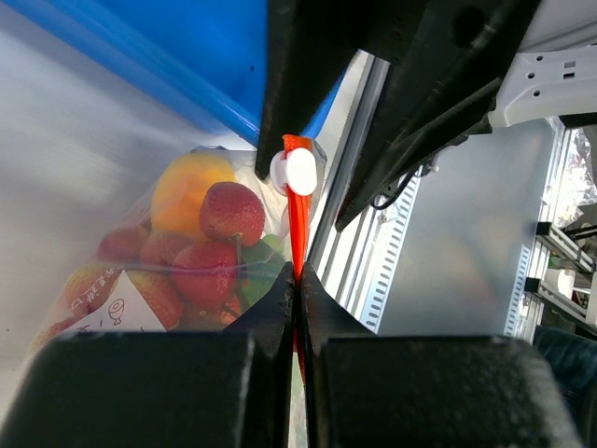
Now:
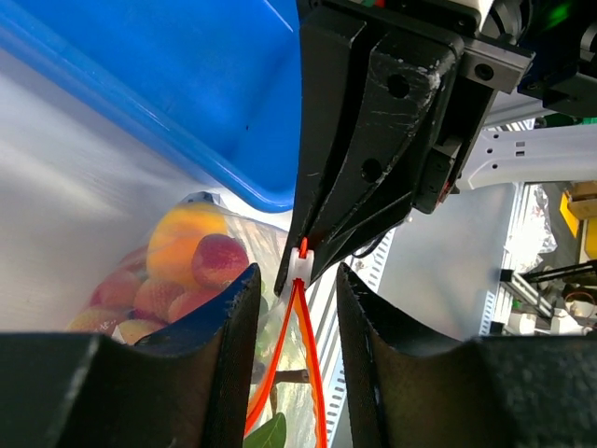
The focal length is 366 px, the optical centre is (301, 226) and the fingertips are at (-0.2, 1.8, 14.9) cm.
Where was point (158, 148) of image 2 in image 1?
[155, 95]
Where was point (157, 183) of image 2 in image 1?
[157, 134]
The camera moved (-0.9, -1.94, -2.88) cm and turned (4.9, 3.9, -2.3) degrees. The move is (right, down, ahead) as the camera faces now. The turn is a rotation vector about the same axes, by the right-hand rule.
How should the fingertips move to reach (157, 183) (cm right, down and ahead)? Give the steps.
Match in image 1: (157, 134)
Lens distortion: small
Without the rotation = (157, 134) rotated by (-4.9, -3.9, 2.3) degrees = (134, 158)
Parallax in y = 158 − 183 = -25 px
Pixels from centre = 158 − 226 = -68 px
Depth = (focal length × move down − pixels from centre × move ahead) ÷ parallax = (366 × (-1.94) − (-68) × (-2.88)) ÷ (-25) = (-710.04 − 195.84) ÷ (-25) = -905.88 ÷ (-25) = 36.2 cm
Right of the camera ≈ -14.4 cm
Down from the camera ≈ -4.3 cm
Offset = (right, down, depth) − fingertips = (-14.4, -4.3, 36.2) − (-0.2, 1.8, 14.9) = (-14.2, -6.1, 21.3) cm
Would the fingertips close on that exact spot? no
